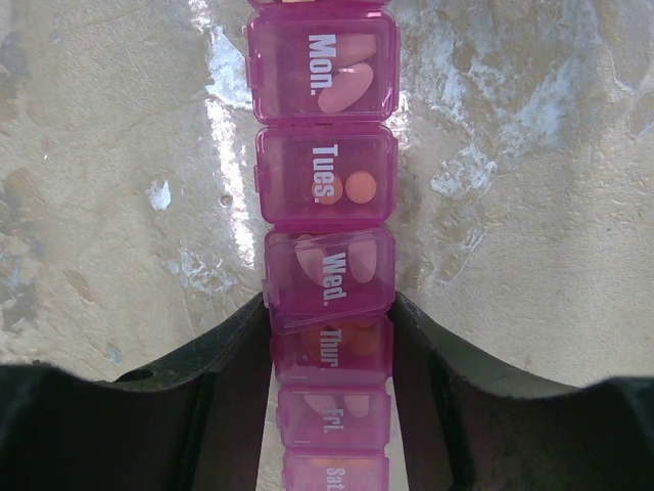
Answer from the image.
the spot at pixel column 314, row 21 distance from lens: 0.102 m
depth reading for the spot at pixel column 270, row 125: 0.110 m
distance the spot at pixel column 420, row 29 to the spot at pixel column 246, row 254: 0.093 m
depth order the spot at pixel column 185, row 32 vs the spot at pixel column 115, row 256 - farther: the spot at pixel column 115, row 256
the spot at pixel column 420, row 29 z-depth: 0.122 m
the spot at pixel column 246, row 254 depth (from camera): 0.146 m
